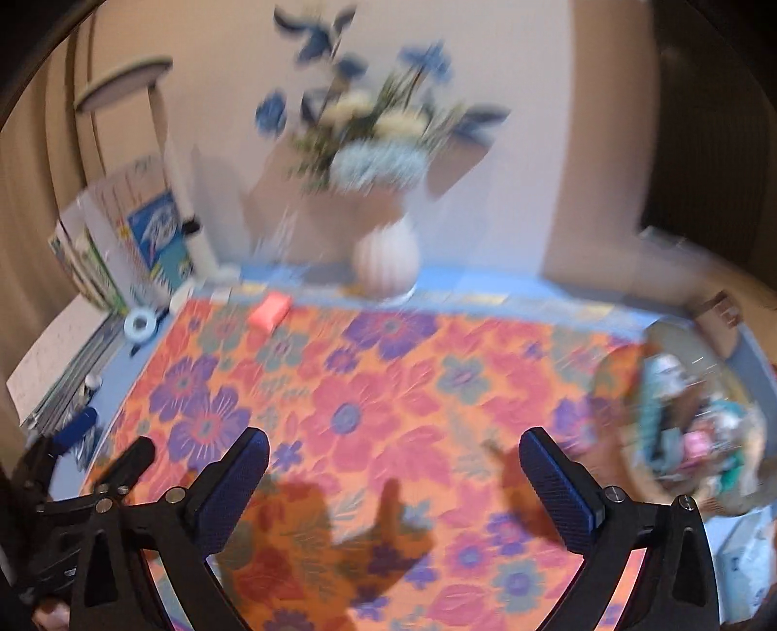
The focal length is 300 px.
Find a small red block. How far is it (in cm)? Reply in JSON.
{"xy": [270, 310], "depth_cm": 37.5}
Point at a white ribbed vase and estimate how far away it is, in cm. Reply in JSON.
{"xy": [385, 257], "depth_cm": 35.4}
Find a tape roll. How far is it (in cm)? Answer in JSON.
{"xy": [140, 323], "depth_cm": 38.8}
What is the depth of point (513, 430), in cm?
26.4
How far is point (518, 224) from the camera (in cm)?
40.1
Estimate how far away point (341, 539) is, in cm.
20.2
